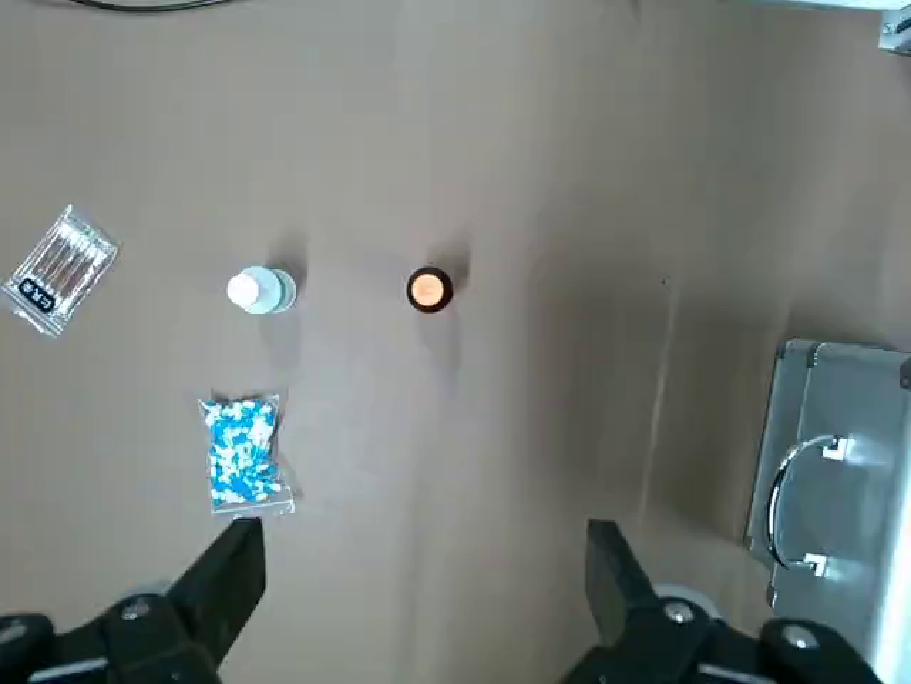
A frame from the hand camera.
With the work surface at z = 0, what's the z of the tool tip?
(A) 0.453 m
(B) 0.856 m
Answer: A
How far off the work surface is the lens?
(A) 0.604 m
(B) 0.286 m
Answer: A
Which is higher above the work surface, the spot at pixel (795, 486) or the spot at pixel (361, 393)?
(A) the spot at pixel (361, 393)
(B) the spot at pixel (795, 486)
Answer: B
